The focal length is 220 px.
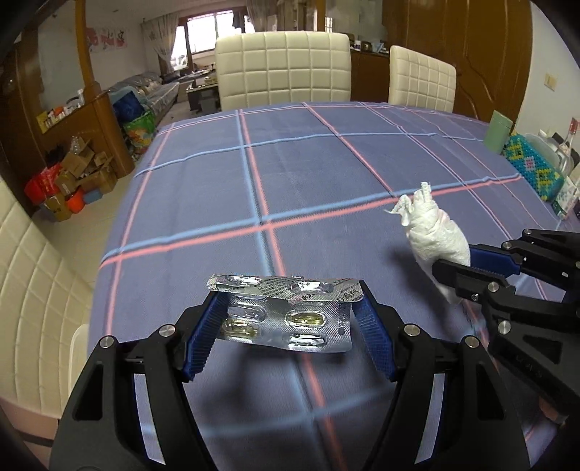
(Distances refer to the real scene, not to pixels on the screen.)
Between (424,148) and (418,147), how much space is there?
0.054 ft

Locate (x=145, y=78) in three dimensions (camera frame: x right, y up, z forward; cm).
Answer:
(-299.6, 322.0, 309.0)

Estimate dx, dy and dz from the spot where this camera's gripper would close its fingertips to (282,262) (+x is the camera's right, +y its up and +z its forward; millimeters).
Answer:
(-5, 11, 48)

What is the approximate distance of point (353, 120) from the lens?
386mm

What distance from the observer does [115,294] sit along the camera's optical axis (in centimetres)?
15.3

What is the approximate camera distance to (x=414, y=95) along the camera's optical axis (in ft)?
2.10

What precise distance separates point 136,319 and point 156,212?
0.13 m

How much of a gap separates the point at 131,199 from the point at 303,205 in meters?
0.23

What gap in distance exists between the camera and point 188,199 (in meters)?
0.23

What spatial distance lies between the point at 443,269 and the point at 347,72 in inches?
25.68

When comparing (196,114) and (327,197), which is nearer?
(327,197)

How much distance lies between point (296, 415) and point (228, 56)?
68.0 centimetres

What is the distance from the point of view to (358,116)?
0.41 m

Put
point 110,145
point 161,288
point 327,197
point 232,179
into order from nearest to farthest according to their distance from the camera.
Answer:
point 161,288
point 327,197
point 232,179
point 110,145

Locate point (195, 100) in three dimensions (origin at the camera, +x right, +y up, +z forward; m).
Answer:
(-1.308, 1.840, 2.520)

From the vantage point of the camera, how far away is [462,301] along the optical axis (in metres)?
0.14

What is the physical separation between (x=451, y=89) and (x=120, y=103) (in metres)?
2.79

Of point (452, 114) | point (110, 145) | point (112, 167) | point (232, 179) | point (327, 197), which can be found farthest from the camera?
point (112, 167)

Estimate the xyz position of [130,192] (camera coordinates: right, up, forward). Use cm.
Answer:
(-22.3, 5.7, 25.2)

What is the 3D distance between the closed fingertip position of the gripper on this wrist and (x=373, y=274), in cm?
7.9

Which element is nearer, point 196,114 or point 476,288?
point 476,288

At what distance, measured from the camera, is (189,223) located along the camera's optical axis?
0.685ft

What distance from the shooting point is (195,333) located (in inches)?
2.86

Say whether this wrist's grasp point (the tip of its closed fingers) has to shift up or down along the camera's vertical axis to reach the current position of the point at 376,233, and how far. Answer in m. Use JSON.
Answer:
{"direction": "up", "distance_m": 0.035}

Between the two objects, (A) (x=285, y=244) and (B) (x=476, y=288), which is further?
(A) (x=285, y=244)

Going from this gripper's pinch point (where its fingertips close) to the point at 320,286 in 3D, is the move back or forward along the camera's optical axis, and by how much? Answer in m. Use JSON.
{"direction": "back", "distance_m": 0.030}

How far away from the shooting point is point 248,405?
0.352ft
